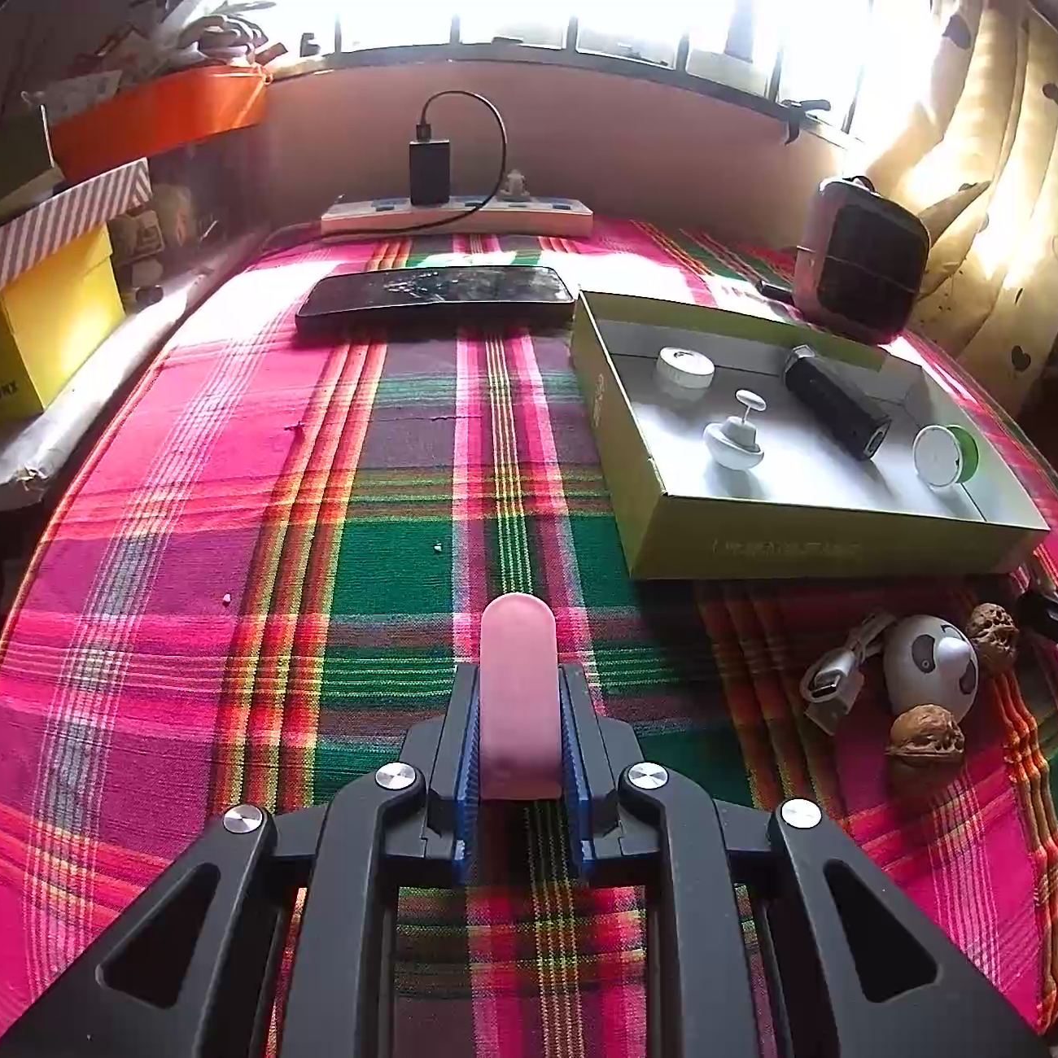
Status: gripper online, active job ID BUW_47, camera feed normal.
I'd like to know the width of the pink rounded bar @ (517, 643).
1.7cm.
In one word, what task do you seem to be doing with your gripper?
Holding
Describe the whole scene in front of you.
A table covered with a bright plaid cloth stands by a sunlit window, with a power strip and a dark phone toward the back. An open green box on the right holds a few small white, green and black items, with walnuts, a cable and a panda-faced object nearby. In the foreground, a black gripper holds a pink rounded object.
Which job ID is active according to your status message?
The active job ID is BUW_47.
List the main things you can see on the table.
Phone, power strip, open box with small items, walnuts, panda-faced object, cable, dark boxy object
